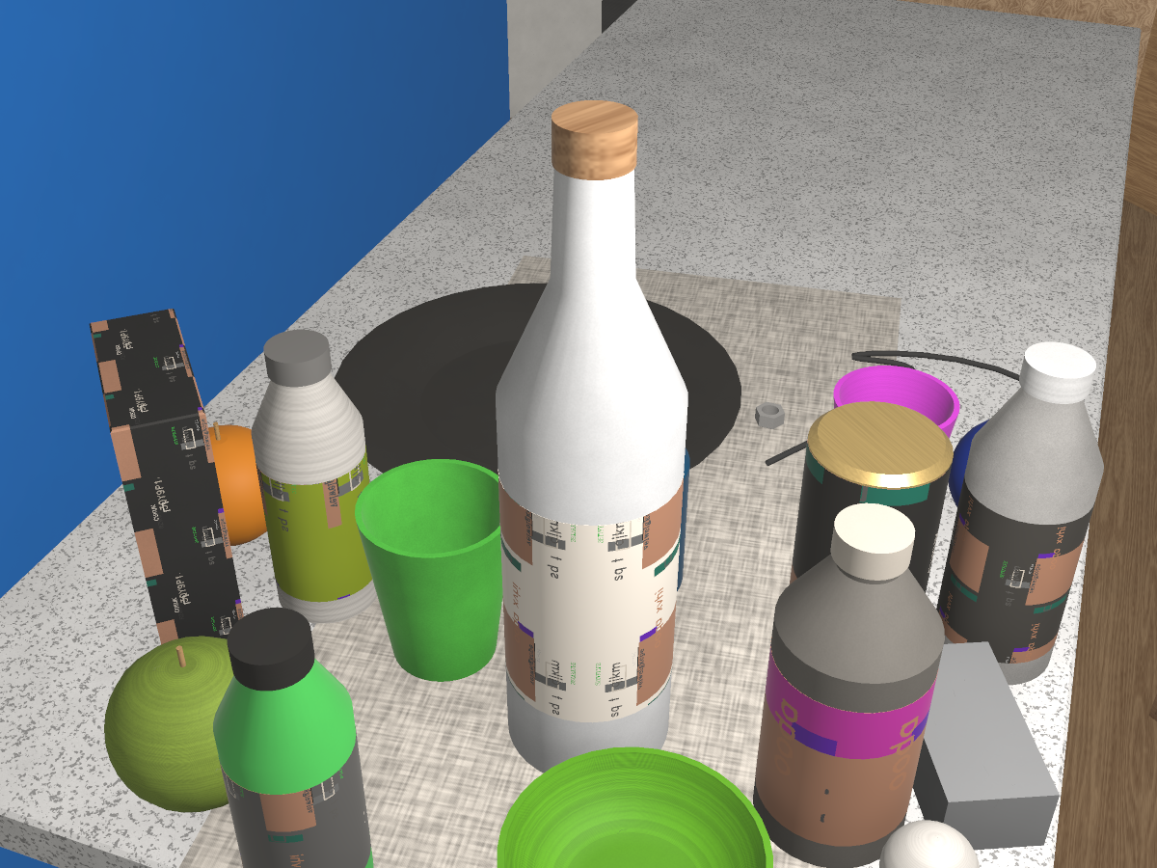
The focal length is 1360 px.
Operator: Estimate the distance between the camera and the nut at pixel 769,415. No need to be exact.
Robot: approximately 837 millimetres
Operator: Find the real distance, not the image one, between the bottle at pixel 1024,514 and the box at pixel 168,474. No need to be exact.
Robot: approximately 372 millimetres
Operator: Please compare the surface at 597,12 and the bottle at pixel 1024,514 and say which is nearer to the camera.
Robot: the bottle at pixel 1024,514
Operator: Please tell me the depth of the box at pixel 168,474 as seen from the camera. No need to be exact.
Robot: approximately 568 millimetres
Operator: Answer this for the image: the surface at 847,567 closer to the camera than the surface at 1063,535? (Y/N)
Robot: Y
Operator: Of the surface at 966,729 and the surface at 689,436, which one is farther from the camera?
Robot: the surface at 689,436
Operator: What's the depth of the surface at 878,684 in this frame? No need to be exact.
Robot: approximately 512 millimetres
